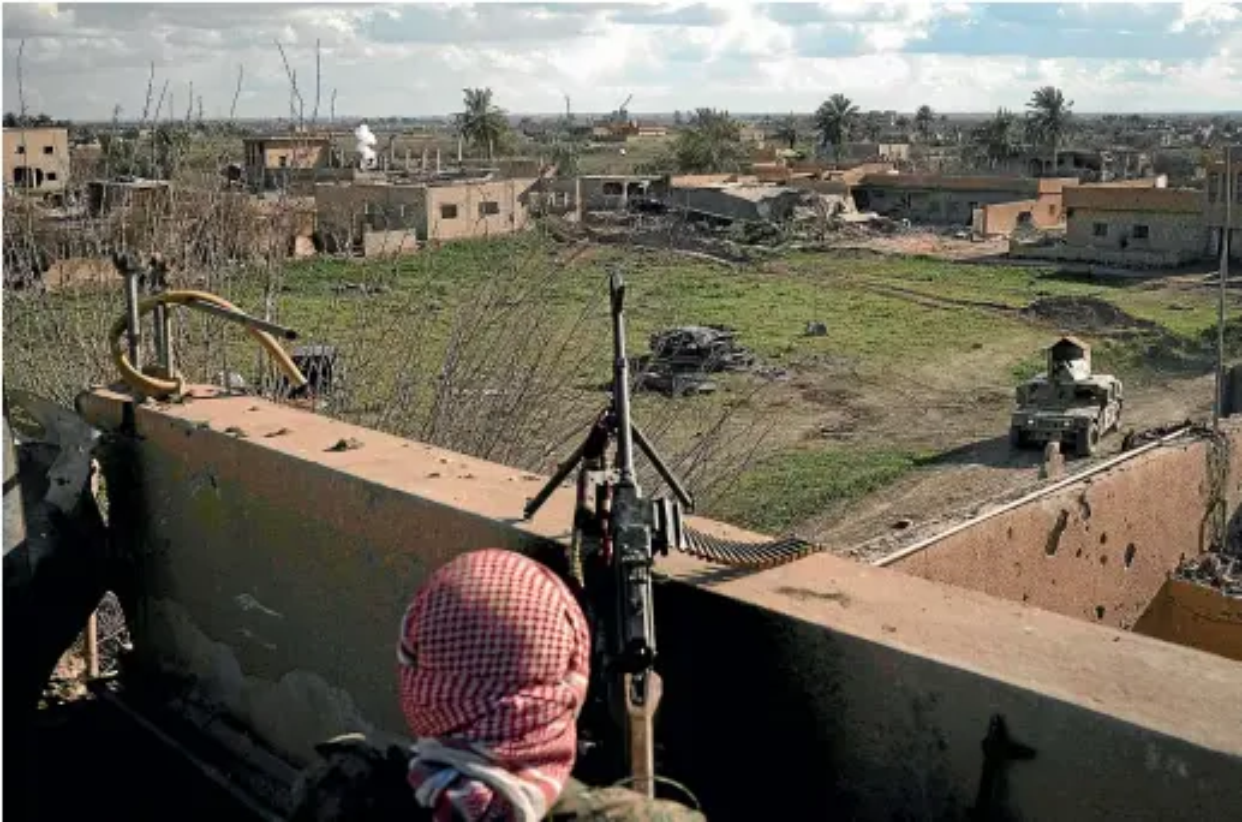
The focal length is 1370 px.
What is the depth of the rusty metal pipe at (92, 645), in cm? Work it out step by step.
Opposite edges: (90, 615), (92, 680)
Real span ≈ 19.6 cm
Span in pixels = √((92 − 90)² + (680 − 615)²) = 65 px
Distance = focal length × real span / span in pixels = 1370 × 19.6 / 65 = 413.1 cm
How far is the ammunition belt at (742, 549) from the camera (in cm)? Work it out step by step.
Opposite edges: (683, 537), (822, 550)
Real span ≈ 26.9 cm
Span in pixels = √((822 − 683)² + (550 − 537)²) = 140 px
Distance = focal length × real span / span in pixels = 1370 × 26.9 / 140 = 263.2 cm
